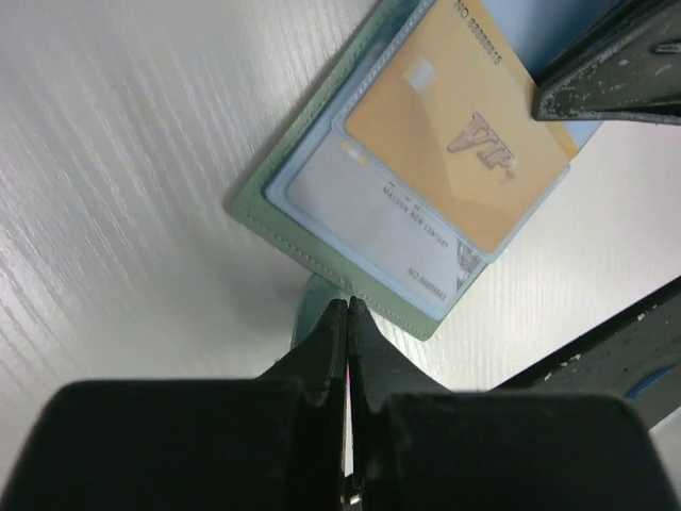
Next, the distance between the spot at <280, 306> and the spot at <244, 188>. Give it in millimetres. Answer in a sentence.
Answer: The direct distance between the spot at <280, 306> and the spot at <244, 188> works out to 44 mm.
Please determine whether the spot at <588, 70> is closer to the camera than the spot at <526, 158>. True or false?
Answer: true
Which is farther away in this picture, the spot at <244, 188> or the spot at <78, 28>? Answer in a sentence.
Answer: Depth comparison of the spot at <244, 188> and the spot at <78, 28>: the farther is the spot at <244, 188>.
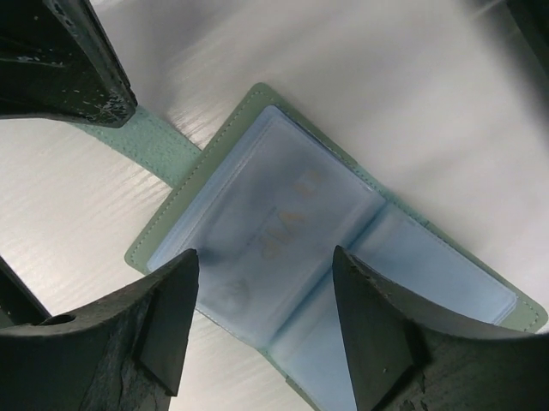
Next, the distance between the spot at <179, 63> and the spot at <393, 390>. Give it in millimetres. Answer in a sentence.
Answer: The direct distance between the spot at <179, 63> and the spot at <393, 390> works out to 141 mm.
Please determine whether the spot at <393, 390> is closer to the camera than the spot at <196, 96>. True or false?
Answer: true
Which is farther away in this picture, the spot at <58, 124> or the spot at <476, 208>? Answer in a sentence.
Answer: Depth comparison of the spot at <58, 124> and the spot at <476, 208>: the farther is the spot at <476, 208>.
